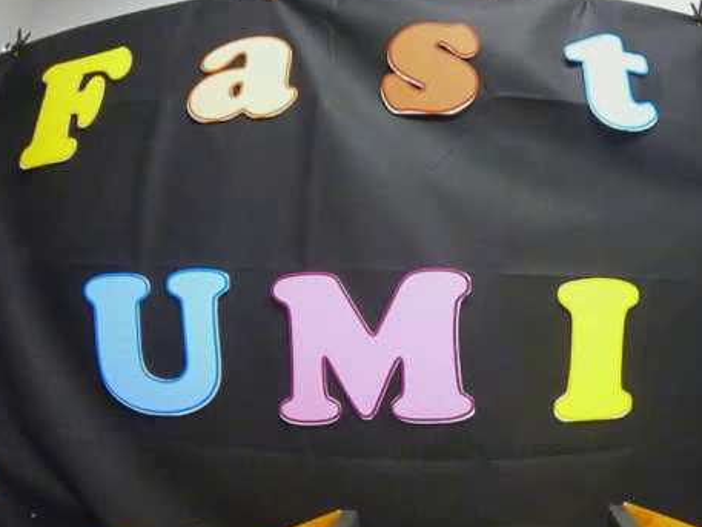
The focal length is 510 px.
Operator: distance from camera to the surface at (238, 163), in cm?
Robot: 100.4cm from the camera.
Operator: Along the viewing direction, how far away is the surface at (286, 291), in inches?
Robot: Roughly 36.8in.
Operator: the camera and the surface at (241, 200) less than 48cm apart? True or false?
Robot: False
